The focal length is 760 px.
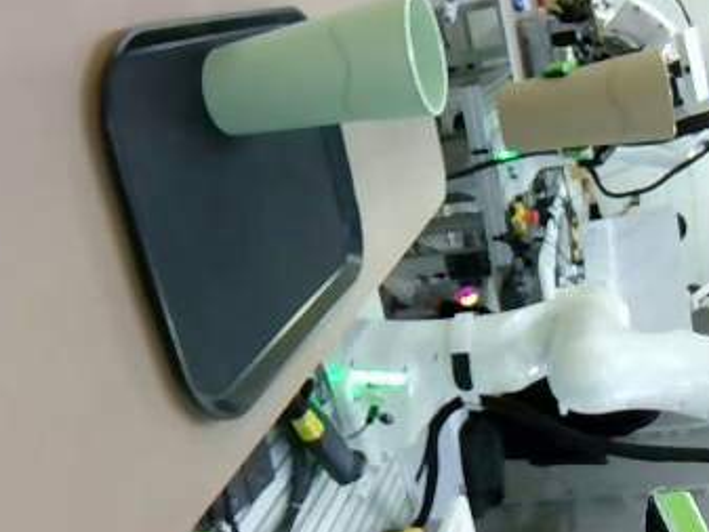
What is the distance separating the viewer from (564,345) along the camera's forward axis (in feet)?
3.066

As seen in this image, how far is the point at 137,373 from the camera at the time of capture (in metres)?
0.439

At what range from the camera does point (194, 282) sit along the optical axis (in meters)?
0.500

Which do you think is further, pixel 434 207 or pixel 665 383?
pixel 434 207

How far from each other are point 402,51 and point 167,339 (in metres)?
0.231

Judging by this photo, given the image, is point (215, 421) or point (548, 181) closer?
point (215, 421)

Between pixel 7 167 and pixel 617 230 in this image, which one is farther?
pixel 617 230

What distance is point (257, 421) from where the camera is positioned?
0.564 m

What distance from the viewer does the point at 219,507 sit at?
2.345ft

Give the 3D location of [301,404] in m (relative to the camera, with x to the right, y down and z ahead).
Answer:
(-0.061, 0.159, 0.866)

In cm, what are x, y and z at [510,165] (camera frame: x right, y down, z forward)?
(48.3, -31.4, 233.7)

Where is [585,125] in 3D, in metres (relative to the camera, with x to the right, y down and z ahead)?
(0.209, -0.127, 0.664)

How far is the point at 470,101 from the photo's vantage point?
231.8cm

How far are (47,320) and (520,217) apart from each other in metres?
2.194

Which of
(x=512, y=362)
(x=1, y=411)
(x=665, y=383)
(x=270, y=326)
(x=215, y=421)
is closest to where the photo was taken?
(x=1, y=411)

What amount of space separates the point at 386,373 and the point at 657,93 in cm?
54.3

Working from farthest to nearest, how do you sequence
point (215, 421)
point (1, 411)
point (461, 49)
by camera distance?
1. point (461, 49)
2. point (215, 421)
3. point (1, 411)

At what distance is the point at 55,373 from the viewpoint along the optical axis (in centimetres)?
37.5

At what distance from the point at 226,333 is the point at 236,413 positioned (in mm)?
59

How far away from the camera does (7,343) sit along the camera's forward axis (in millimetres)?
346

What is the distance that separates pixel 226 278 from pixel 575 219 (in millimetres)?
2502

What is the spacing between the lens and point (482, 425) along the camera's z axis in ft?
8.512

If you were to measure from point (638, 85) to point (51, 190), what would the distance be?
496 millimetres
